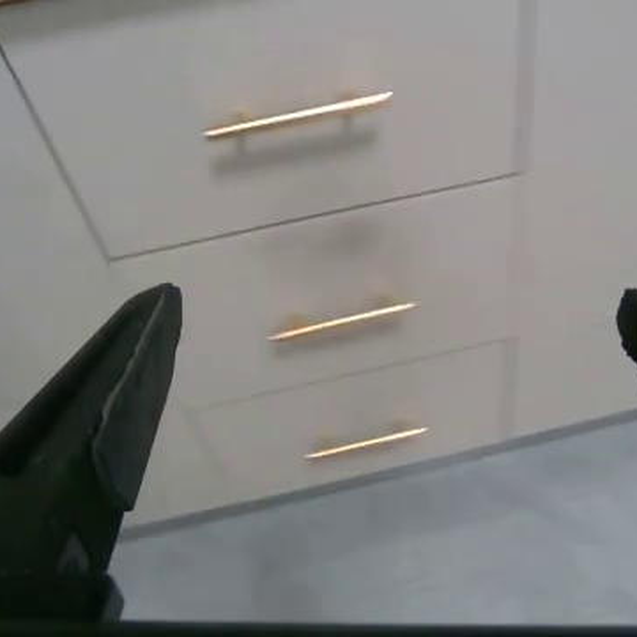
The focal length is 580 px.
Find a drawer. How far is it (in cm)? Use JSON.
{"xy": [142, 71], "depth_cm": 44.4}
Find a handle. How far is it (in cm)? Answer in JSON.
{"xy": [374, 99], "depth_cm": 49.1}
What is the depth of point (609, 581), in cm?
76.5
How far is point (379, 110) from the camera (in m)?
0.51
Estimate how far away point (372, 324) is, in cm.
67.2
